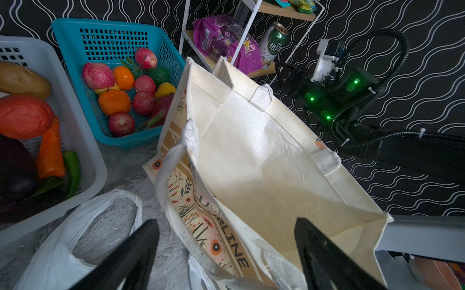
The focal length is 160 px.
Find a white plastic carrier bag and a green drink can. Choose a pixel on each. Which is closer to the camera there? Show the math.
White plastic carrier bag: at (243, 171), depth ≈ 38.1 cm
Green drink can: at (273, 41), depth ≈ 46.5 cm
Compare the depths: 38.1 < 46.5
Closer: white plastic carrier bag
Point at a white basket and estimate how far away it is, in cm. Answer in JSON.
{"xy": [73, 123], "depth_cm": 30.2}
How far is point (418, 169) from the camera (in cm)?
28.3
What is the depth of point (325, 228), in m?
0.26
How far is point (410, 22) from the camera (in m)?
0.40
